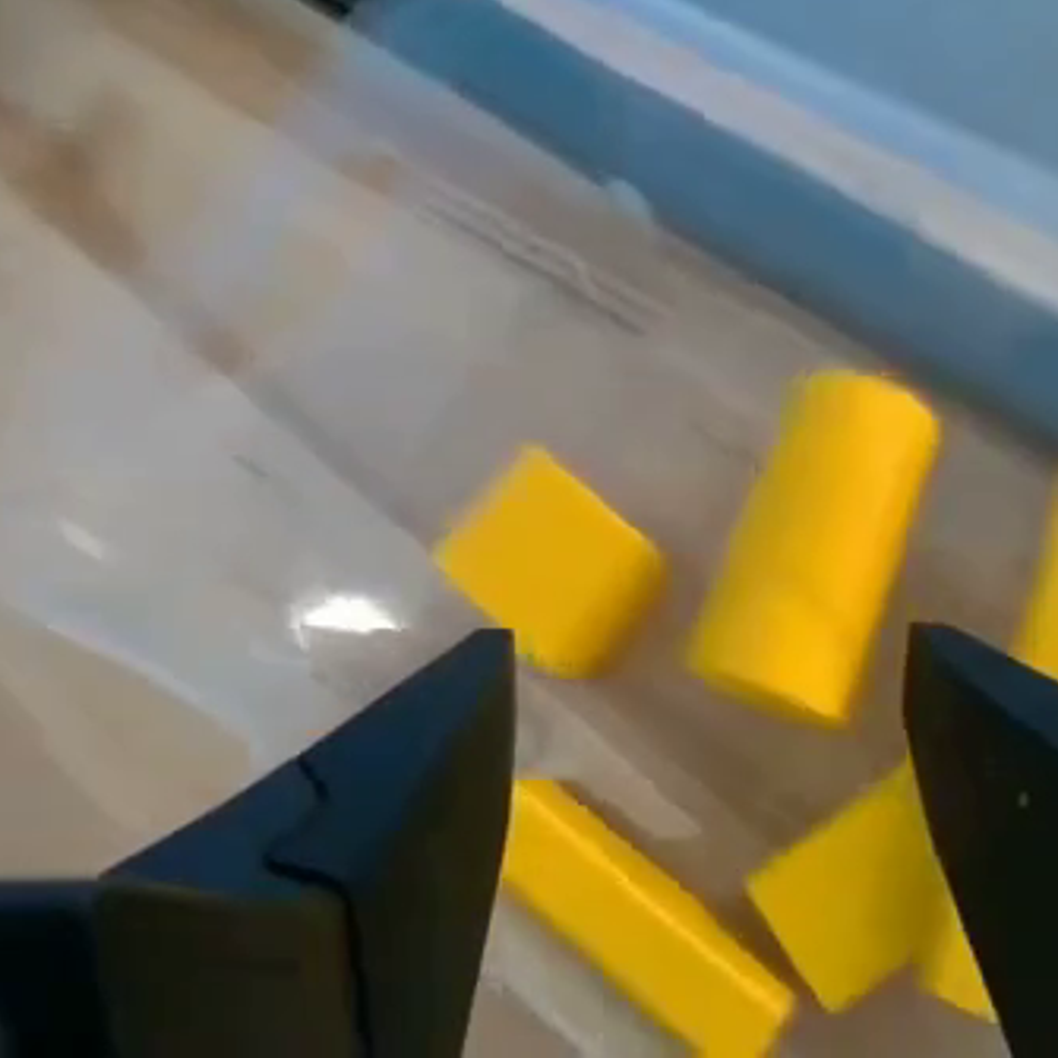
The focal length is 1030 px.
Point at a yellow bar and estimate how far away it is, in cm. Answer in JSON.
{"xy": [585, 882], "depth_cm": 17.2}
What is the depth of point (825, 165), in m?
0.223
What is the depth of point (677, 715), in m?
0.211
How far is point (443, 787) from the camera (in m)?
0.078
